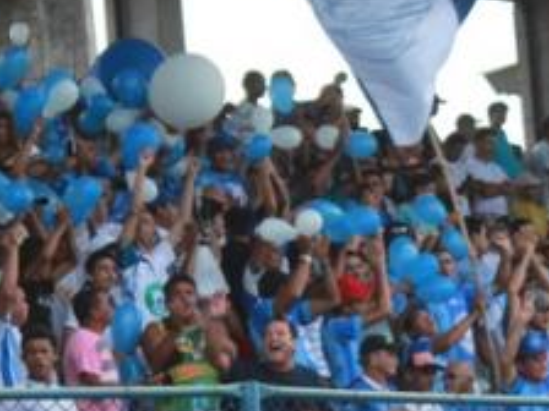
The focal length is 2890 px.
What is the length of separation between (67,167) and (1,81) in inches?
41.4

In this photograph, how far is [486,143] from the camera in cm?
2040

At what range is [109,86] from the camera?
17.4 metres

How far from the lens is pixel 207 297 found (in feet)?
45.9

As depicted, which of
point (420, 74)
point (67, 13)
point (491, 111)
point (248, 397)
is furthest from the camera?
point (67, 13)

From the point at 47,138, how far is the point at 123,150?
0.45 meters

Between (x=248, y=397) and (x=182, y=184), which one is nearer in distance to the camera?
(x=248, y=397)

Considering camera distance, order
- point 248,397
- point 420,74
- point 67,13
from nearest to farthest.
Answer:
point 248,397, point 420,74, point 67,13

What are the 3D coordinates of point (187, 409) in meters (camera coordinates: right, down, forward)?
(-0.33, 0.78, 11.03)

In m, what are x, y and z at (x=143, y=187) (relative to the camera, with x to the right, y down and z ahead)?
(-0.68, -0.10, 15.04)

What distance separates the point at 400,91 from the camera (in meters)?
11.7

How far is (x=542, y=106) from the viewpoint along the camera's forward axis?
2599 cm

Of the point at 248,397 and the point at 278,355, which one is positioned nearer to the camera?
the point at 248,397

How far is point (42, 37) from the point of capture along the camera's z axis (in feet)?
108

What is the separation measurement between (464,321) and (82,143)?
7.86 ft

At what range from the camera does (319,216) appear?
50.6 ft

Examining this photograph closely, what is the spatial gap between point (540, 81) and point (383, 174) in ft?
26.2

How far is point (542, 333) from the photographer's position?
1535 cm

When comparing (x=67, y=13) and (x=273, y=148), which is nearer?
(x=273, y=148)

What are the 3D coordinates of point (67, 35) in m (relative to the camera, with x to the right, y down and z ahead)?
(-2.37, -1.95, 32.94)

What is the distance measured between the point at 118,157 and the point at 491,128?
5.09m

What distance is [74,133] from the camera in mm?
16650

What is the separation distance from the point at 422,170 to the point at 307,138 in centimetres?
116
